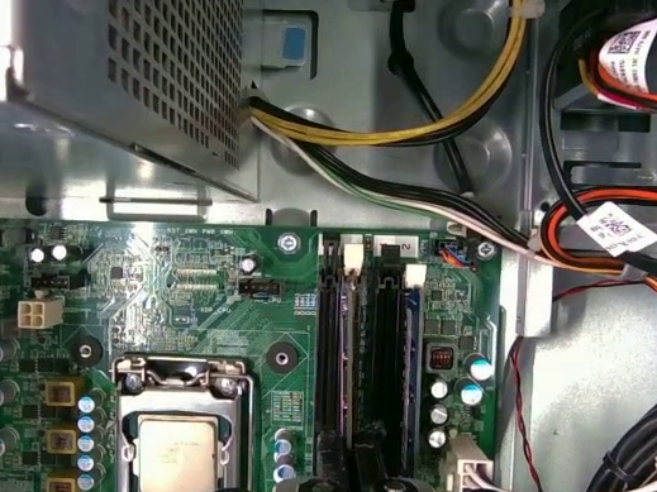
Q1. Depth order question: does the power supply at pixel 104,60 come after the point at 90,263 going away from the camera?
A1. no

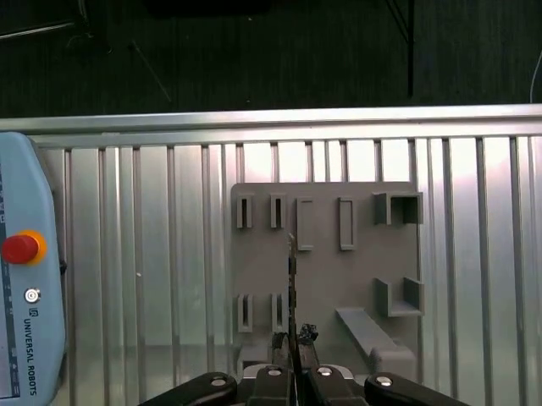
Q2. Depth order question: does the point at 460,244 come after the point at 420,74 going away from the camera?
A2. no

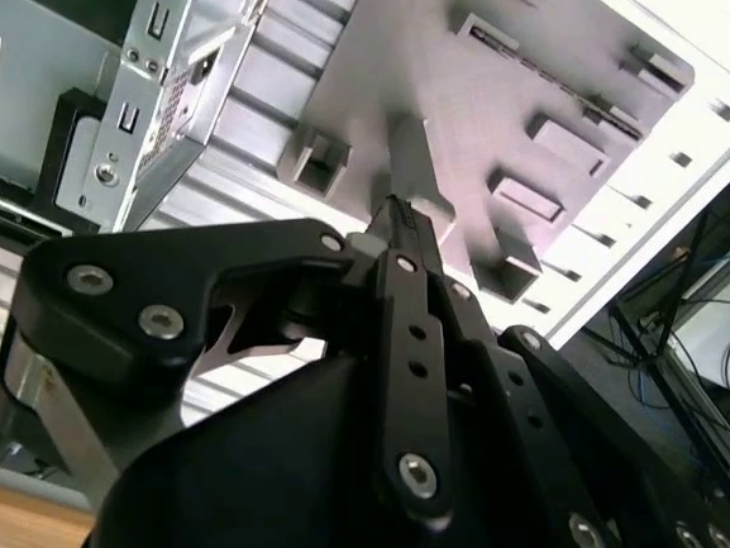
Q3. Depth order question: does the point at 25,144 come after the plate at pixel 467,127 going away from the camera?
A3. no

